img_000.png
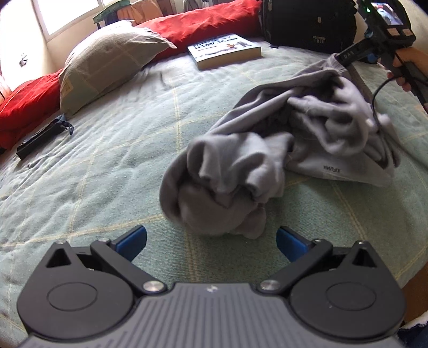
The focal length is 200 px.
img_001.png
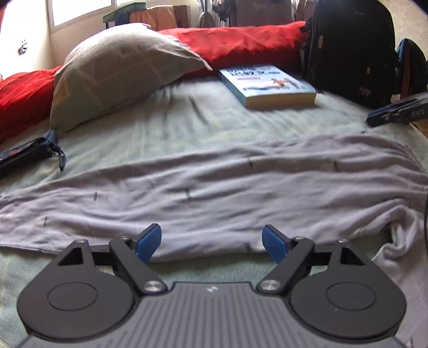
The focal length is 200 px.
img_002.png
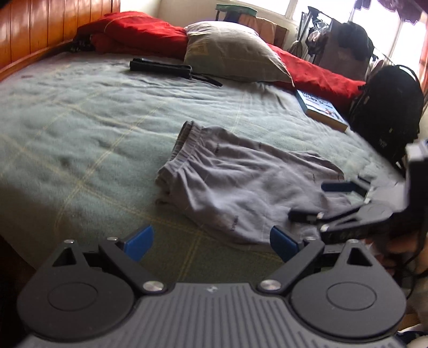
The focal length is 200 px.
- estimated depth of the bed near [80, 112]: 30.7 centimetres
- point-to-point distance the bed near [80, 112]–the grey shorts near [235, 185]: 31.7 centimetres
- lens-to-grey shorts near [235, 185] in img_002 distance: 25.3 centimetres
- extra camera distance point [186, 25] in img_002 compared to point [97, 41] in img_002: 117.9 centimetres
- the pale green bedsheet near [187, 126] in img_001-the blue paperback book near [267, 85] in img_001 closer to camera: The pale green bedsheet
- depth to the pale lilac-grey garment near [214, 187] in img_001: 22.3 centimetres
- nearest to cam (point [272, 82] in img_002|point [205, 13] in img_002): Point [272, 82] in img_002
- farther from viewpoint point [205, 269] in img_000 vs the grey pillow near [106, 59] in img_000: The grey pillow near [106, 59] in img_000
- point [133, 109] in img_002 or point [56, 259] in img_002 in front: Point [56, 259] in img_002
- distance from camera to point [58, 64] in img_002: 53.7 centimetres
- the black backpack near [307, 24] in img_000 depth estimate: 44.3 centimetres
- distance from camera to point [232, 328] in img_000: 4.1 centimetres
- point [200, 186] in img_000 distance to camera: 15.1 centimetres
